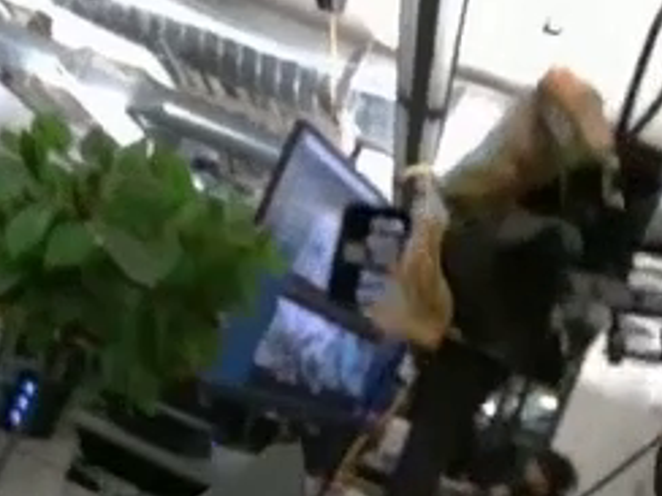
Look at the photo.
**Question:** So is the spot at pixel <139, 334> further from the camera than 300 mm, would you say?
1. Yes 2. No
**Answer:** 1

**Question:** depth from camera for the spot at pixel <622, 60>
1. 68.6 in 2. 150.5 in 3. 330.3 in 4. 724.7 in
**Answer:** 2

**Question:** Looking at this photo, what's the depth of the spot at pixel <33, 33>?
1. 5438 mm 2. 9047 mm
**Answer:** 1

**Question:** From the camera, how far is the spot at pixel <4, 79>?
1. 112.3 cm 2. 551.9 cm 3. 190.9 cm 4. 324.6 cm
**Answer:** 2

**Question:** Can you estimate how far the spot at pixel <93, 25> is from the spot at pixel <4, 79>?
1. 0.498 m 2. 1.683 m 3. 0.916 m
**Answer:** 3

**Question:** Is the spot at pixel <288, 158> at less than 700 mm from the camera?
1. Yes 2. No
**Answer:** 2

